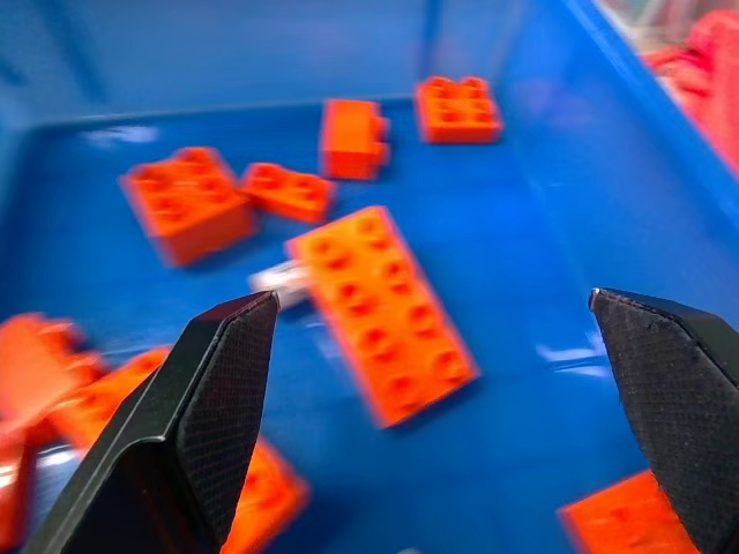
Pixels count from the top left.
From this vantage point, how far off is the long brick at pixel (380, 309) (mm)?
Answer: about 142 mm
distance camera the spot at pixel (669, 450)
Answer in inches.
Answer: about 3.0 in
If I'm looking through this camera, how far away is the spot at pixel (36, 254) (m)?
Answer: about 0.158 m
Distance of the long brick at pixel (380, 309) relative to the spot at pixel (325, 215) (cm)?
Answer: about 5.3 cm
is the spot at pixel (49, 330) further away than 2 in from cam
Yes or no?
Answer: yes
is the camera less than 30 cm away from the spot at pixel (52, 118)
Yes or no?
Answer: yes
